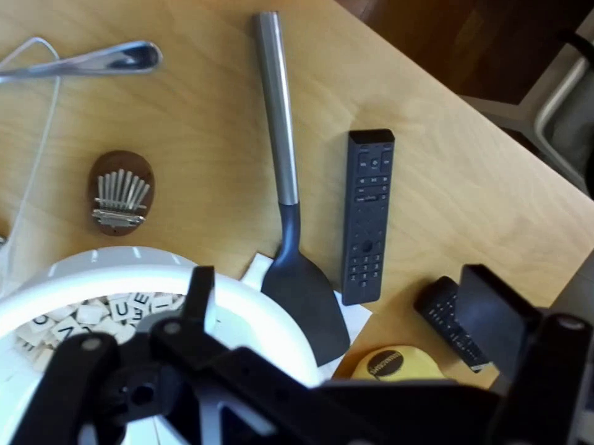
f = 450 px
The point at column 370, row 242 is 24 millimeters above the table.
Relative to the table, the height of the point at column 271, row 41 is 17 millimeters.
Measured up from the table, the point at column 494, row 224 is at 0 millimeters.
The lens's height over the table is 386 millimeters.
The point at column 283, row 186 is 17 millimeters above the table.
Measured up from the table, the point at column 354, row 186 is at 22 millimeters.
